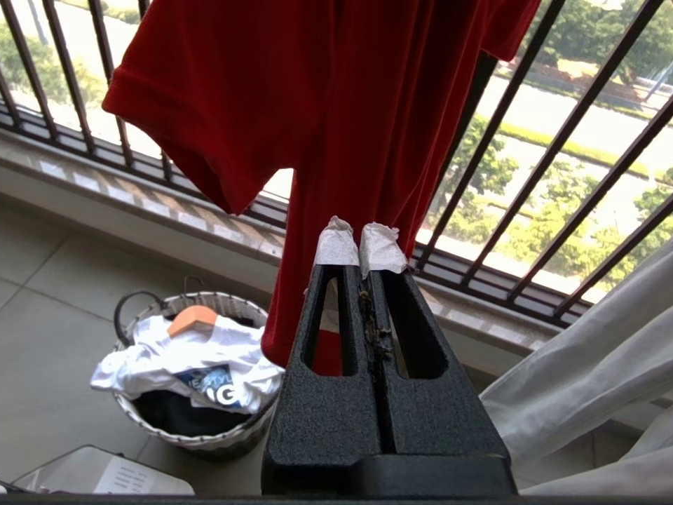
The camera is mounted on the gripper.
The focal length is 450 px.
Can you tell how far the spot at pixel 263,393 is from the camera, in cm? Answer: Close to 89.1 centimetres.
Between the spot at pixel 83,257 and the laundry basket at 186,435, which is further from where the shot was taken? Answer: Probably the spot at pixel 83,257.
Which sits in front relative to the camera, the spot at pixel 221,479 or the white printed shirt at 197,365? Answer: It looks like the white printed shirt at 197,365 is nearer.
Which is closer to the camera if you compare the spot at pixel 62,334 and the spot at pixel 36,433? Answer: Should be the spot at pixel 36,433.
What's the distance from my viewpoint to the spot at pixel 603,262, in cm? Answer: It's 103.9 centimetres away.
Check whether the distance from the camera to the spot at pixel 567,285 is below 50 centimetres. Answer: nope
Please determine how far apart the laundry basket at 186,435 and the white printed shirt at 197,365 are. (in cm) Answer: About 13.5 centimetres apart.
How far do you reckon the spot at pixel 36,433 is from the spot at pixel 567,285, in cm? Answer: Roughly 136.9 centimetres.
